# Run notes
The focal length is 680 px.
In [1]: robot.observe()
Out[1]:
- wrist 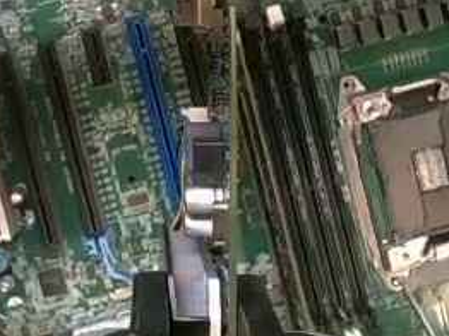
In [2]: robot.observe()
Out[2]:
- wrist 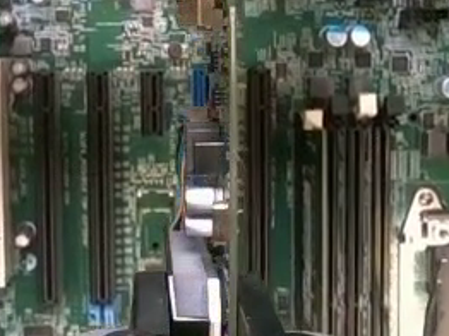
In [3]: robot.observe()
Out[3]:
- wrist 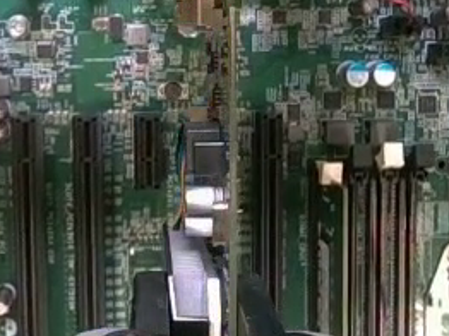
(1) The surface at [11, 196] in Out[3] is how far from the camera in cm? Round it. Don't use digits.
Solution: Twenty-three centimetres.
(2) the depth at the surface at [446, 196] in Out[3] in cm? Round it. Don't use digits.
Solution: Twenty-five centimetres.
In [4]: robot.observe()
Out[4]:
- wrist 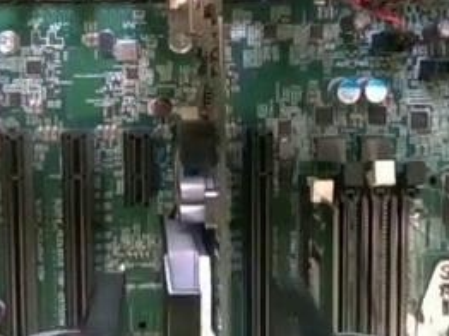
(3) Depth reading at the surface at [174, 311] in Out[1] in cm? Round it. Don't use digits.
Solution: Thirteen centimetres.
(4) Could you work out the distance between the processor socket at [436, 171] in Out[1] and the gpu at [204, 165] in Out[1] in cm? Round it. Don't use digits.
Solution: Twenty centimetres.
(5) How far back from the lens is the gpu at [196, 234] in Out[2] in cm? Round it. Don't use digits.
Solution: Fifteen centimetres.
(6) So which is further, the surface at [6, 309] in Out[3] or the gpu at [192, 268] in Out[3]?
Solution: The surface at [6, 309] in Out[3].
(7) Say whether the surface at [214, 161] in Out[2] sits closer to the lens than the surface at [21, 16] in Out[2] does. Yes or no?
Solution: Yes.
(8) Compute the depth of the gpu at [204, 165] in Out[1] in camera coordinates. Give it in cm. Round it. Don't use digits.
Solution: Fifteen centimetres.
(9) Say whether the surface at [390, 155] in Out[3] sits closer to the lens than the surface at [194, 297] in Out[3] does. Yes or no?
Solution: No.
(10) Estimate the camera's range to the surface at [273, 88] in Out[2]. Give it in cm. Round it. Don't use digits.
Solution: Twenty-seven centimetres.
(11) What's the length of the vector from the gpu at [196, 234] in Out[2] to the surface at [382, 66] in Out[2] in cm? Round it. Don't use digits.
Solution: Fifteen centimetres.
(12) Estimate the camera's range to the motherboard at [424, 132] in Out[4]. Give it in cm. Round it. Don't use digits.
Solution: Twenty-four centimetres.
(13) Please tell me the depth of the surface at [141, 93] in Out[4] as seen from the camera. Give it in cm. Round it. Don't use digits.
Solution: Twenty-three centimetres.
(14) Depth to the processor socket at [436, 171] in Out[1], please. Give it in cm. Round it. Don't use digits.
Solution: Thirty-two centimetres.
